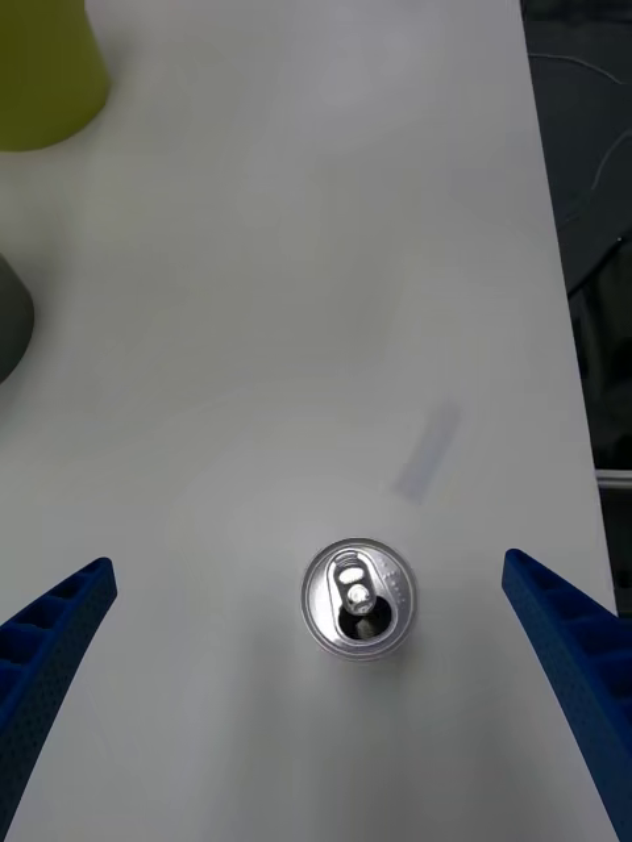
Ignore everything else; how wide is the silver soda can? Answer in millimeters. Approximately 49 millimeters.
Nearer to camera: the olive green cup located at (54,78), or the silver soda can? The silver soda can is nearer.
